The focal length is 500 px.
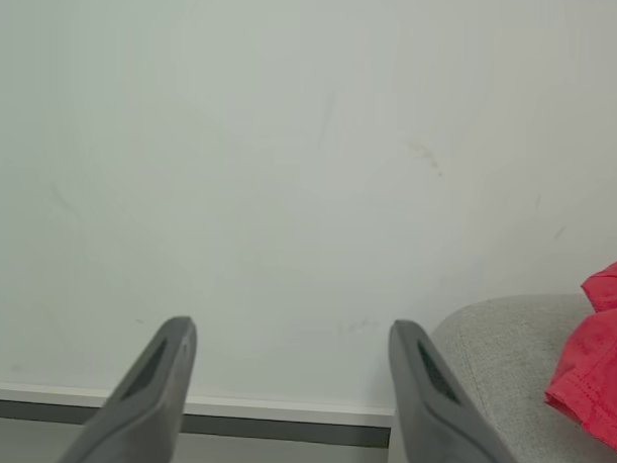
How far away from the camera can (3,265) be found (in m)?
0.642

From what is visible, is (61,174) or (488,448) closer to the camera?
(488,448)

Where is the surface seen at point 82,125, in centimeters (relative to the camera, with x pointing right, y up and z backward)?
(-25.9, 11.9, -56.7)

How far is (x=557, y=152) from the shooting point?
541mm

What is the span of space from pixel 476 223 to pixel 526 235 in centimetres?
6.1

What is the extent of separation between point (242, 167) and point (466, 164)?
9.77 inches

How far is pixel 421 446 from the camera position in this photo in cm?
7.9

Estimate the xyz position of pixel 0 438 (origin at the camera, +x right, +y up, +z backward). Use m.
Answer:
(-0.479, -0.317, -0.699)

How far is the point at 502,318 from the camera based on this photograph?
1.376ft

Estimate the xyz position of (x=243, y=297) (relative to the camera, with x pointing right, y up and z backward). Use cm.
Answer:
(-8.7, -8.6, -63.4)

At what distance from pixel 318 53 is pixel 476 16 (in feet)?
0.509

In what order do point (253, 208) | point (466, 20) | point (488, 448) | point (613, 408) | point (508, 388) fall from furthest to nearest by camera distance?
1. point (253, 208)
2. point (466, 20)
3. point (508, 388)
4. point (613, 408)
5. point (488, 448)

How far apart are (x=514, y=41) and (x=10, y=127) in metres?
0.554

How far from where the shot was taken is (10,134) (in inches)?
22.69

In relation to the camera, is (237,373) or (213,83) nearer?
(213,83)

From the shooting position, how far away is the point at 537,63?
512mm

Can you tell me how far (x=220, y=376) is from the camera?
2.250 feet

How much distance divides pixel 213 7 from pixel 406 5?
18.9 cm

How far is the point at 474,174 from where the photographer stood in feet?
1.824

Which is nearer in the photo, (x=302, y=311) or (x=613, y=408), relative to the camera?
(x=613, y=408)

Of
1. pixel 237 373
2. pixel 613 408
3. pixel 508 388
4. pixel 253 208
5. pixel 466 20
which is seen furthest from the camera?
pixel 237 373

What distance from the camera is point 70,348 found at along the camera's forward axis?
686 mm

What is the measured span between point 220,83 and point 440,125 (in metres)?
0.237
